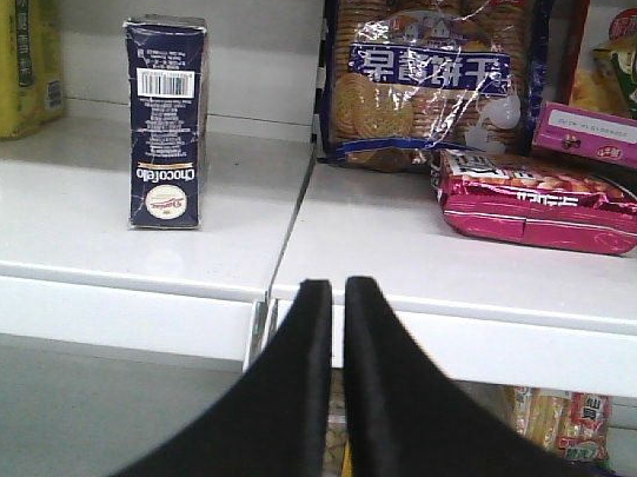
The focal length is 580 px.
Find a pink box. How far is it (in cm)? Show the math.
Location: (624, 141)
Edge pixels: (596, 160), (606, 115)
Apparent size = √((606 − 596)² + (160 − 115)²) = 46 px
Real size ≈ 3.2 cm
Distance = focal length × real size / apparent size = 580 × 3.2 / 46 = 40.3 cm
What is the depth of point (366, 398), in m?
0.077
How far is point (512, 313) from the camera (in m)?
0.285
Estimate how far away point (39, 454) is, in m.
0.568
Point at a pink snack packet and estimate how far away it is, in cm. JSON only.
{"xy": [517, 199], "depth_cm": 36.0}
